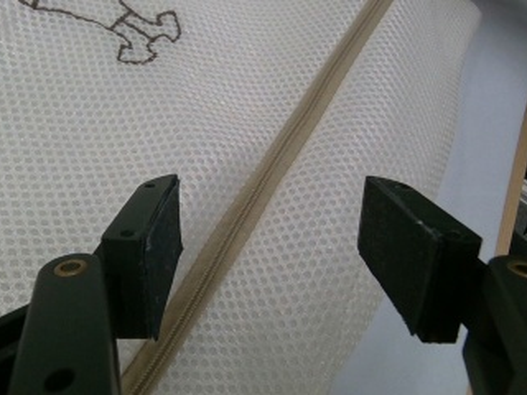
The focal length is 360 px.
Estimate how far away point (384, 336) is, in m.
0.161
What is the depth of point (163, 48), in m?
0.181
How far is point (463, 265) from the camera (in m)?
0.070
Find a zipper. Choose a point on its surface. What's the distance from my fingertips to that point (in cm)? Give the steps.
Where the fingertips would meet: at (267, 204), depth ≈ 11.2 cm
Zipper: at (274, 185), depth ≈ 16.2 cm
Forward = object depth - fingertip depth = 16.2 - 11.2 = 5.0 cm
Right of the fingertips ≈ 0.8 cm
Down from the fingertips ≈ -0.8 cm
Total distance = sqrt(forward^2 + right^2 + down^2) = sqrt(5.0^2 + 0.8^2 + (-0.8)^2) = 5.1 cm
